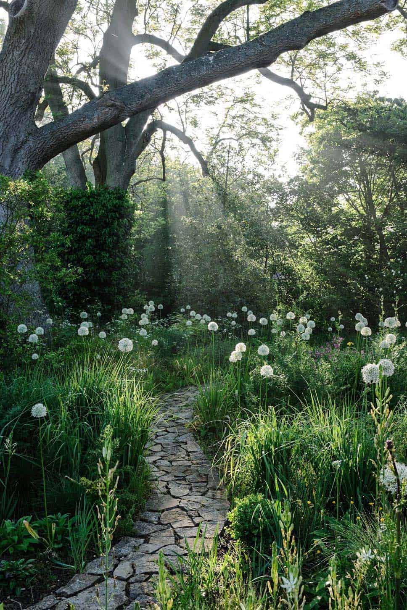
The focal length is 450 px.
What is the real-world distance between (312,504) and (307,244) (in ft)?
35.4

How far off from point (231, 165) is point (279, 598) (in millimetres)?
15159

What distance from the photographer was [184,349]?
8.86 metres

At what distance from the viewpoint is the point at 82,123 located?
902cm

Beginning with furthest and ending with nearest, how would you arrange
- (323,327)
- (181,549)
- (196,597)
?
(323,327)
(181,549)
(196,597)

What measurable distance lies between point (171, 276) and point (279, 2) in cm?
894

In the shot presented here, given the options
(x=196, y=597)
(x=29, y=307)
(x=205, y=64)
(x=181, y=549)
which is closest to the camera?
(x=196, y=597)

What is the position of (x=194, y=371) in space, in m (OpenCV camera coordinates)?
(-0.12, 0.96, 6.45)

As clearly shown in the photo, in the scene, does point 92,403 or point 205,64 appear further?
point 205,64

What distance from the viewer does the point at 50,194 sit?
6.29 meters

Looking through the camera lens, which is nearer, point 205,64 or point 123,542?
point 123,542

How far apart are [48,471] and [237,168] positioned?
14.1 meters

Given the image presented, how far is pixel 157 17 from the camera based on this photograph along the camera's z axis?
48.2ft

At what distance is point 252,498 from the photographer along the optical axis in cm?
312

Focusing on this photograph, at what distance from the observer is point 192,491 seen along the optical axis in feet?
13.4

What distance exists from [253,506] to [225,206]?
1216cm

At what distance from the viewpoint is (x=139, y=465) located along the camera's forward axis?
160 inches

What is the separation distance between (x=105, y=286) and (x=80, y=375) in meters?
7.15

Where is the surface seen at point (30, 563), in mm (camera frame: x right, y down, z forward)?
(-1124, 1680, 2914)

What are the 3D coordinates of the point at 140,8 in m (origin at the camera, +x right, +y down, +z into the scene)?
(-2.05, -9.64, 14.59)

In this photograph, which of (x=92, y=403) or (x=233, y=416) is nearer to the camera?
(x=92, y=403)

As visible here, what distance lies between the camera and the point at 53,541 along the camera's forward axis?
312cm

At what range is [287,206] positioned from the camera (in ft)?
44.9
